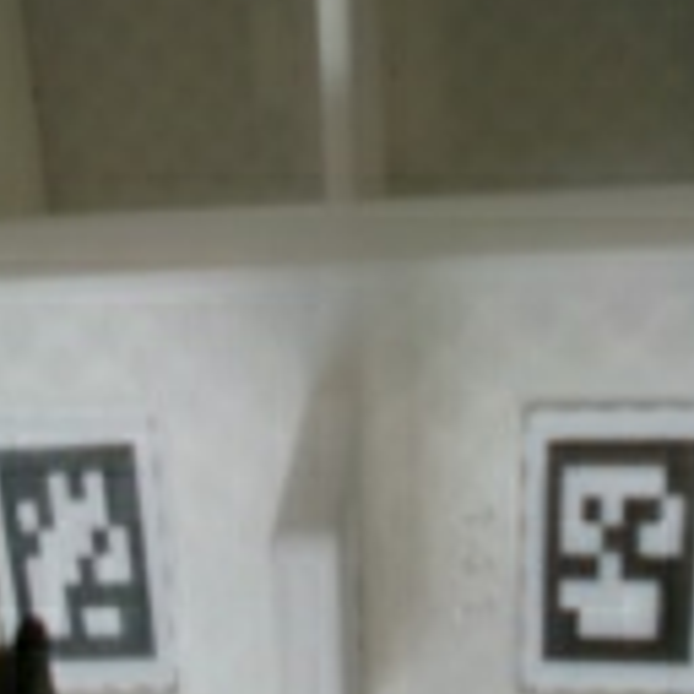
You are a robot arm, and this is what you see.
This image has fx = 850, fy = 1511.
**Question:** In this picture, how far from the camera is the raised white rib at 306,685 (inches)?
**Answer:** The image puts the raised white rib at 306,685 at a depth of 4.2 inches.

